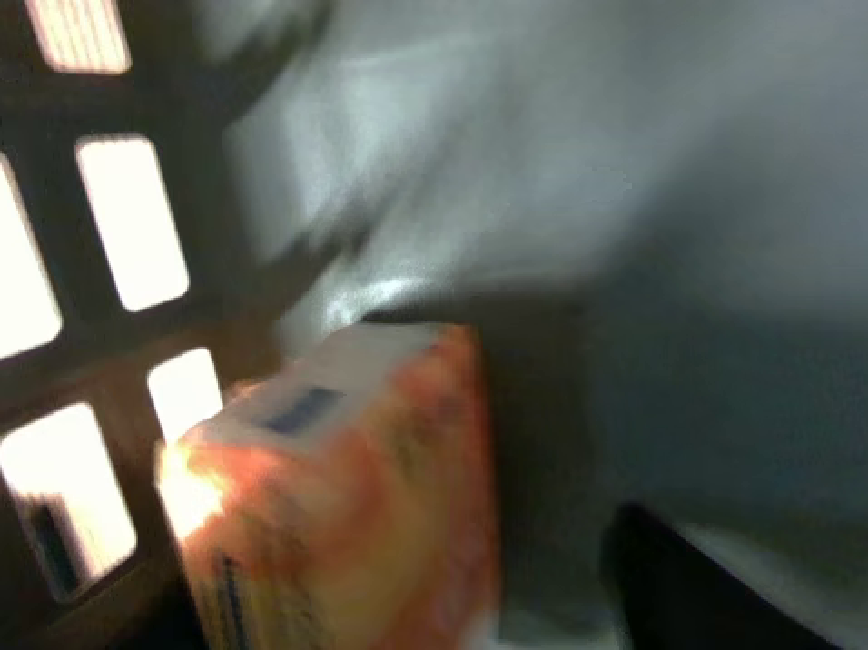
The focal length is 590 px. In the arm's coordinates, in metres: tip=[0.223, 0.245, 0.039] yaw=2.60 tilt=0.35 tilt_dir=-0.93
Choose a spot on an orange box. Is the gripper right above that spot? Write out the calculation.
Orange box: pixel (355, 491)
Where the gripper would land: (423, 536)
Offset right in the picture: about -0.001 m
Offset up in the picture: about 0.023 m
Picture right, in the arm's axes = (cos(yaw), sin(yaw)) = (cos(2.60), sin(2.60)) = (-0.857, 0.516)
Picture up, in the arm's axes = (-sin(yaw), cos(yaw)) = (-0.516, -0.857)
Move = offset right * picture right + offset up * picture up = -0.001 * (-0.857, 0.516) + 0.023 * (-0.516, -0.857) = (-0.011, -0.020) m
Goal = tip + move = (0.223, 0.245) + (-0.011, -0.020) = (0.212, 0.225) m
Length of the move = sqrt((-0.011)^2 + (-0.020)^2) = 0.023 m
Lined up (within 0.02 m)? 0.023 >= 0.02, so no
